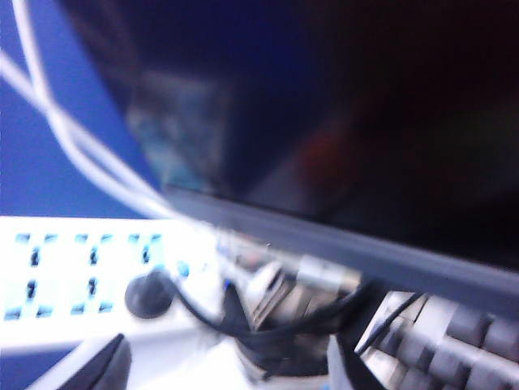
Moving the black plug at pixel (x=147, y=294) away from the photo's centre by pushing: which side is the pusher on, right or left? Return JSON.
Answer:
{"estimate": "right"}
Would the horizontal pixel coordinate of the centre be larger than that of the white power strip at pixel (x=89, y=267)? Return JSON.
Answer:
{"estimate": "yes"}
